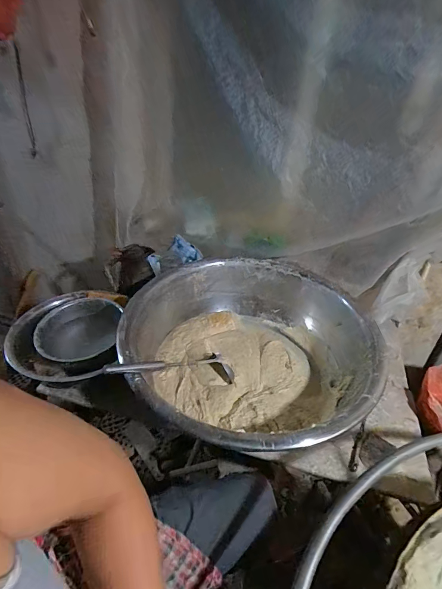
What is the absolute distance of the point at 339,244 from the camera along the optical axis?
0.98 meters

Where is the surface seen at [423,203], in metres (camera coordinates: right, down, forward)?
(0.517, -0.233, 0.856)

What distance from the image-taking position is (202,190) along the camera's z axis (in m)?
1.04

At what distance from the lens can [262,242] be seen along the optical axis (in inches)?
43.02

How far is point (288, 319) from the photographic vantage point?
3.420 feet

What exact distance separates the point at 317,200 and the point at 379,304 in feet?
1.13

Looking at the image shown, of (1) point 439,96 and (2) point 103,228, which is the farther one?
(2) point 103,228

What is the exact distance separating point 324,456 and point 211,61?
86.0 cm

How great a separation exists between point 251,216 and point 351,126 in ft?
1.21

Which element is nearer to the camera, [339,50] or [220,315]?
[339,50]

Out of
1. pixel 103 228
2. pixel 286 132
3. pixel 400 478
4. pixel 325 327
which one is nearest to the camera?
pixel 400 478

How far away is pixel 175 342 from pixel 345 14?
2.751 feet

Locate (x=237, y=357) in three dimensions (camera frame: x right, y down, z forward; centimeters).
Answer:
(4.6, 17.0, 90.6)

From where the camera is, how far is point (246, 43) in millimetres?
693

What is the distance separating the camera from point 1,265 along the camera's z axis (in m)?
1.40

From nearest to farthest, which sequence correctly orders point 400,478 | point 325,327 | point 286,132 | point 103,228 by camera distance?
point 400,478 < point 286,132 < point 325,327 < point 103,228

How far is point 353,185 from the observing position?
89.8 cm

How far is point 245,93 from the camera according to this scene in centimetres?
83.4

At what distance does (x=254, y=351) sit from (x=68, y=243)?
2.859 feet

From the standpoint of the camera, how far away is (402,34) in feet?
2.28

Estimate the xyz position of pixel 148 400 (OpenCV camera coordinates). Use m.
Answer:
(-0.134, 0.196, 0.620)

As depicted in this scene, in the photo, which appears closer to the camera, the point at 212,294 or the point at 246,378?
the point at 246,378

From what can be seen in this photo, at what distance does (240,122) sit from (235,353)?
0.60m
